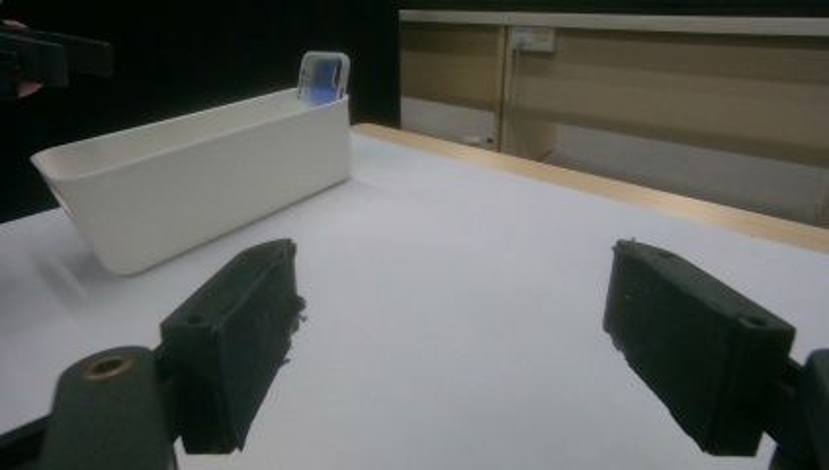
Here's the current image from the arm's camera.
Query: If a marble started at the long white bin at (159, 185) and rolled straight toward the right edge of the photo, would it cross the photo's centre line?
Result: yes
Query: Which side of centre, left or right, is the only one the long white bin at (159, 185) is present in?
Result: left
